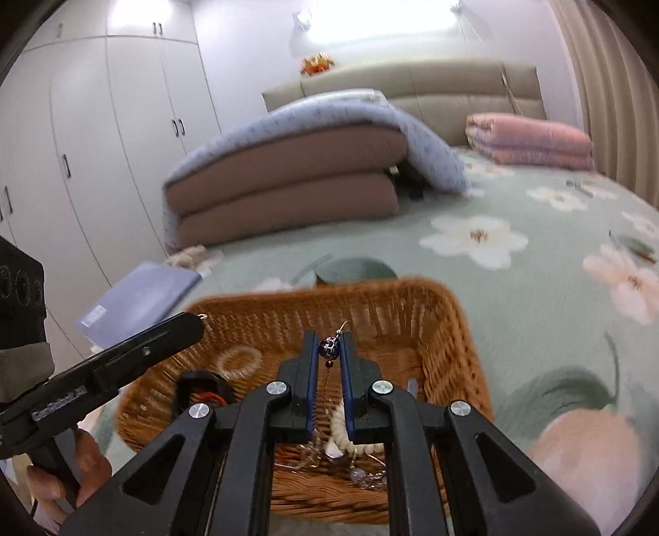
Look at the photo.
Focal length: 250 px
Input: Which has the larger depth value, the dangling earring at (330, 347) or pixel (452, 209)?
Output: pixel (452, 209)
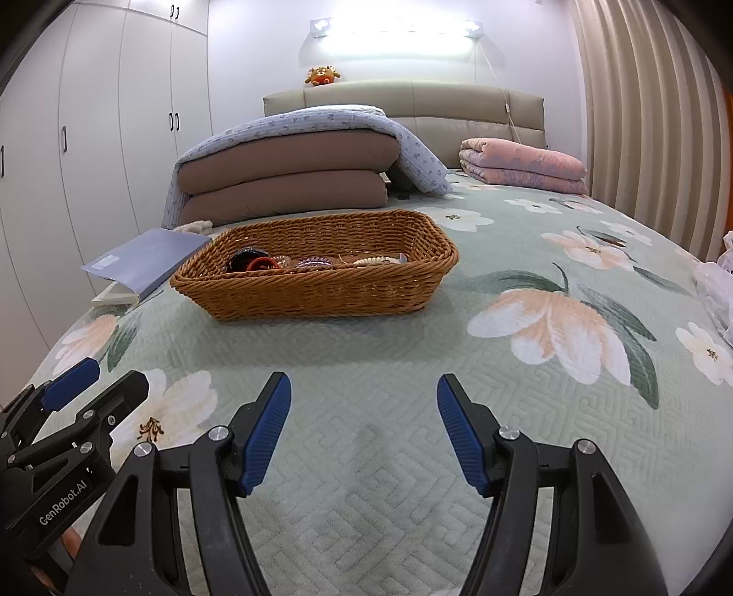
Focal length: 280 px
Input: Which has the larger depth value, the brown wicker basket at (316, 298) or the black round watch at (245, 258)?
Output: black round watch
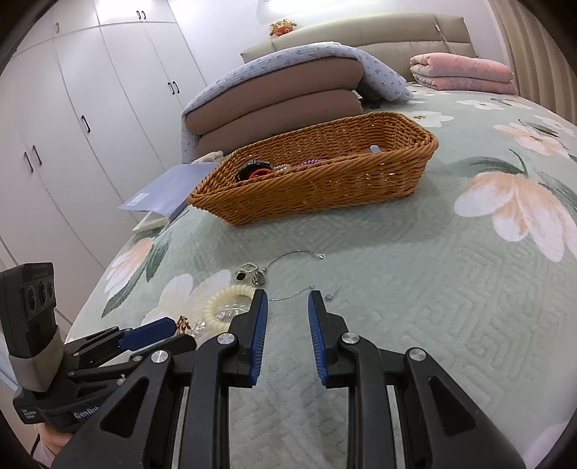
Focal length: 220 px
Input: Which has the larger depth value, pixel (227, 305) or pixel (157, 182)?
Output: pixel (157, 182)
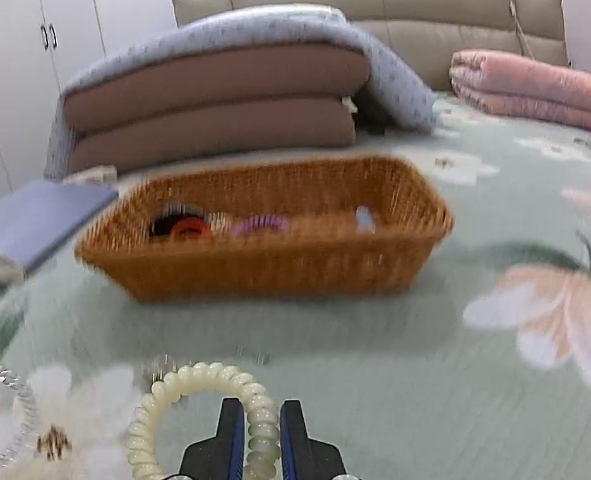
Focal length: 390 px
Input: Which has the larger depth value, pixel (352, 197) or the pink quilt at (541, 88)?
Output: pink quilt at (541, 88)
